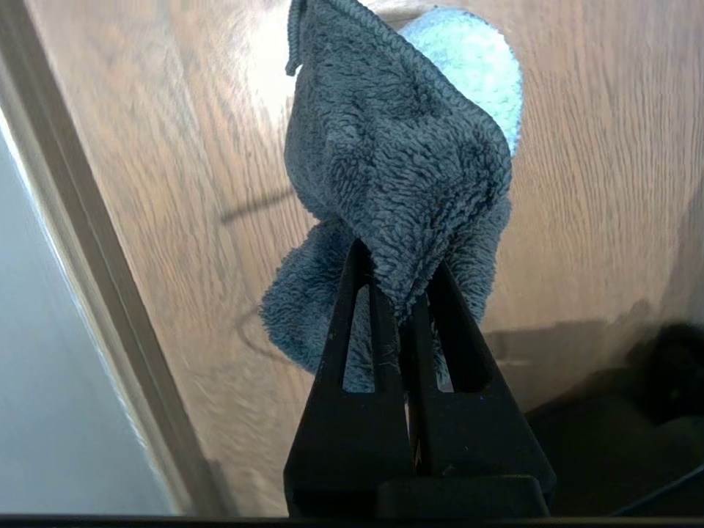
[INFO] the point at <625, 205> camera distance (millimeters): 494
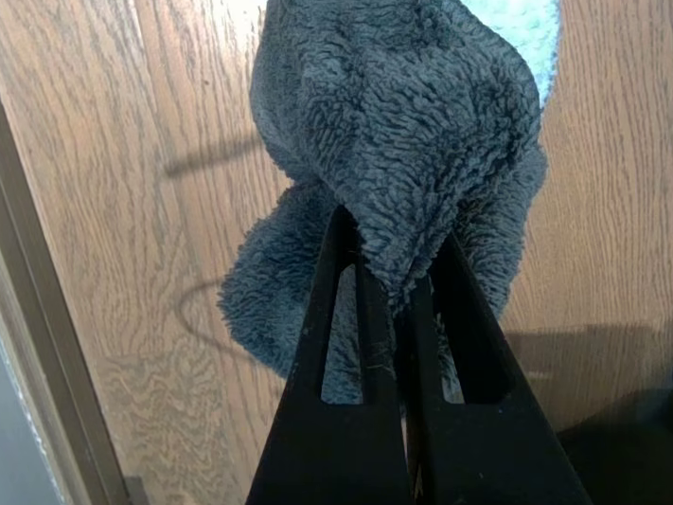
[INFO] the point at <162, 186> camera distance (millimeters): 505
